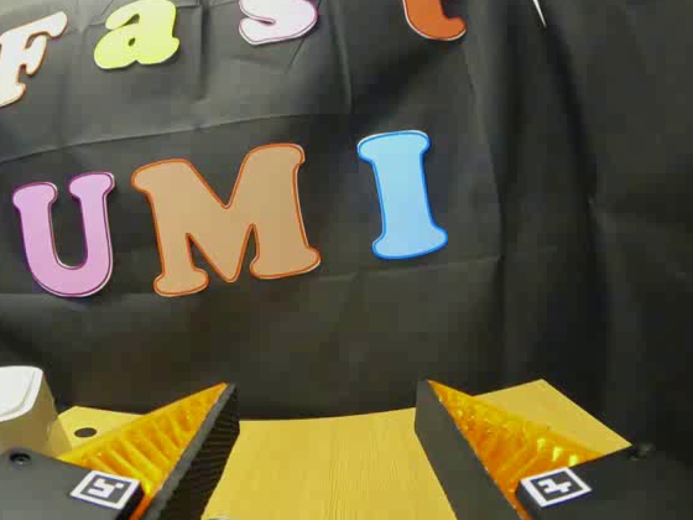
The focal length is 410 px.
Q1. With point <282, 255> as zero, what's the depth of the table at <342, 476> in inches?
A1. -10.1 inches.

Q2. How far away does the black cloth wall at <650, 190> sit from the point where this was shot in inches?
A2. 31.7 inches.

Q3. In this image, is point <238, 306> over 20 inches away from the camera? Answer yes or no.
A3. Yes.

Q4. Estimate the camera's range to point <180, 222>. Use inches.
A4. 31.2 inches.

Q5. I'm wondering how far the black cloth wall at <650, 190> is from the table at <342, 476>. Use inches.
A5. 39.3 inches.

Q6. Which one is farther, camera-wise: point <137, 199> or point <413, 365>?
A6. Point <413, 365>.

